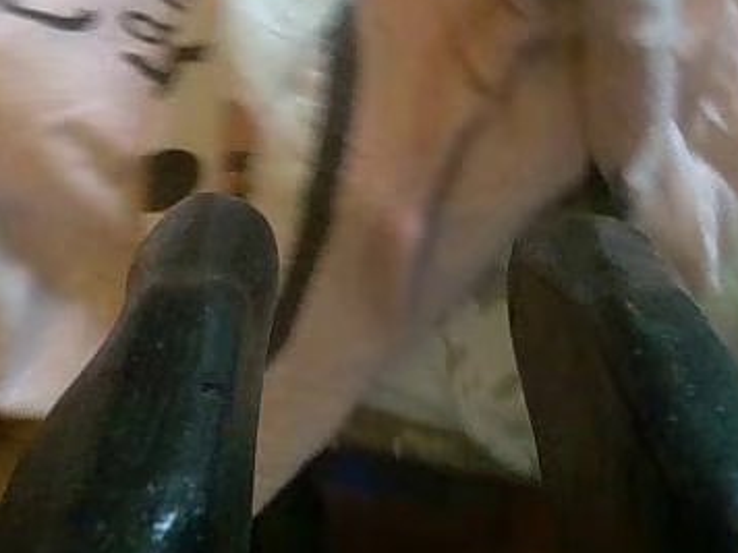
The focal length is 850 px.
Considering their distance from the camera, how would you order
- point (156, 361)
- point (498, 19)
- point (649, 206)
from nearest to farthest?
point (156, 361) < point (498, 19) < point (649, 206)

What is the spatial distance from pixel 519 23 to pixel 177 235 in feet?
0.479

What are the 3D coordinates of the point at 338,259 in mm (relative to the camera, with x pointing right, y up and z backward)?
(-8, 4, -218)

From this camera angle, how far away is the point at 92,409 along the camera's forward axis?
63 mm

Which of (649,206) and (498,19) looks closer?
(498,19)

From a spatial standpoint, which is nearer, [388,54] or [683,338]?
[683,338]

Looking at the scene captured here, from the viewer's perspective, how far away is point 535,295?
9.6cm

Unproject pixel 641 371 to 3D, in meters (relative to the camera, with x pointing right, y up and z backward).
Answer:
(0.022, -0.008, -0.068)

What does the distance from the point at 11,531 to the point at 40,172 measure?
18.7cm

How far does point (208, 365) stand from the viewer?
6.7 cm

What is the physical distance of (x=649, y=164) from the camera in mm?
235

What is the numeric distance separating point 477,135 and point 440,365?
106 mm

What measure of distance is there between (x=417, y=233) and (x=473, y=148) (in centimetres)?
3.3

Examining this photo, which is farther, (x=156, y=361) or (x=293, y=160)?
(x=293, y=160)

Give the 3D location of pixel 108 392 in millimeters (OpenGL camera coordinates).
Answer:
(-20, -9, -64)

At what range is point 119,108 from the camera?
232mm

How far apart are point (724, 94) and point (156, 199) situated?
0.175 m

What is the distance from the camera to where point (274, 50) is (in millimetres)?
213

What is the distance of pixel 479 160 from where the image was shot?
0.228m

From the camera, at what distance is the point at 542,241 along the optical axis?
0.317ft

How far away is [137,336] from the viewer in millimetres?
69

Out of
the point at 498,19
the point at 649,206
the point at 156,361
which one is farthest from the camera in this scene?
the point at 649,206
